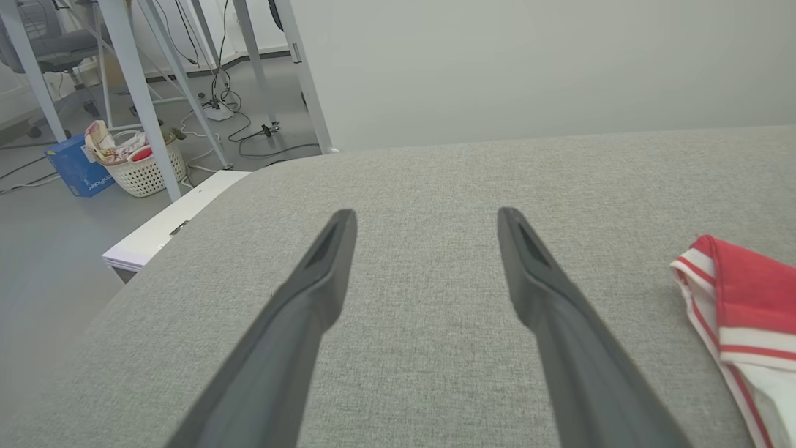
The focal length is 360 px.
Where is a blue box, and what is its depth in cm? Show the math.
Position in the image: (80, 167)
Edges: (63, 140), (96, 194)
Size in the image = sqrt((96 - 63)^2 + (194 - 140)^2) = 63 px
True size: about 22.8 cm
Depth = focal length * true size / size in the image = 360 * 22.8 / 63 = 130.3 cm
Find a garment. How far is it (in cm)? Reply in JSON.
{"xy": [770, 310], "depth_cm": 17.1}
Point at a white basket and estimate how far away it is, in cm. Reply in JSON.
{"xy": [139, 164], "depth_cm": 123.7}
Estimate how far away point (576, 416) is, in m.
0.060
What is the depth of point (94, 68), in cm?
208.5
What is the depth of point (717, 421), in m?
0.159
